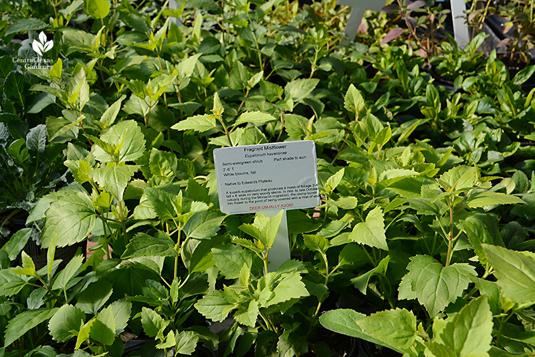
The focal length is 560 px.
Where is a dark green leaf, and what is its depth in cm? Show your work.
Pixel: (150, 246)
Edges: (126, 249), (174, 245)
Size in pixels = √((174 - 126)² + (249 - 245)²) = 48 px
Physical size ≈ 5.5 cm
Depth = focal length · physical size / size in pixels = 560 · 5.5 / 48 = 64.2 cm
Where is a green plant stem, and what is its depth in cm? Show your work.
Pixel: (450, 236)
Edges: (447, 266), (452, 204)
Size in pixels = √((452 - 447)² + (266 - 204)²) = 62 px
Physical size ≈ 7.0 cm
Depth = focal length · physical size / size in pixels = 560 · 7.0 / 62 = 63.2 cm
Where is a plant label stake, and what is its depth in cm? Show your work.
Pixel: (268, 184)
Edges: (233, 147), (292, 208)
Size in pixels = √((292 - 233)² + (208 - 147)²) = 85 px
Physical size ≈ 9.9 cm
Depth = focal length · physical size / size in pixels = 560 · 9.9 / 85 = 65.2 cm
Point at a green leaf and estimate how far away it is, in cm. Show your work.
Pixel: (435, 282)
Edges: (399, 285), (475, 275)
Size in pixels = √((475 - 399)² + (285 - 275)²) = 77 px
Physical size ≈ 8.1 cm
Depth = focal length · physical size / size in pixels = 560 · 8.1 / 77 = 58.9 cm
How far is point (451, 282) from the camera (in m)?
0.586
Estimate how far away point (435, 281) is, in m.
0.590
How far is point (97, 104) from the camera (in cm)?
93.8
